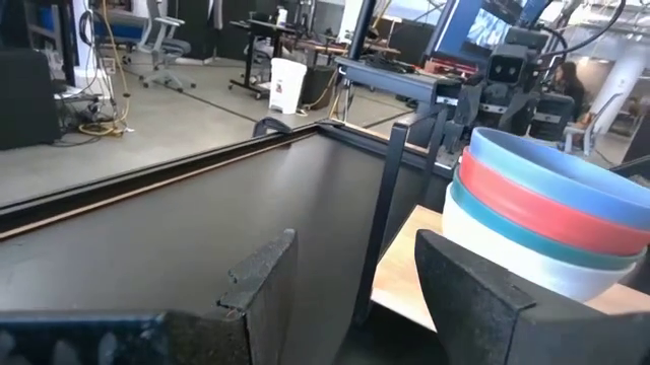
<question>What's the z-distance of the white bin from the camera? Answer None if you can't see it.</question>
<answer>14.3 feet</answer>
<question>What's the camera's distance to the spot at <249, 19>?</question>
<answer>14.8 feet</answer>
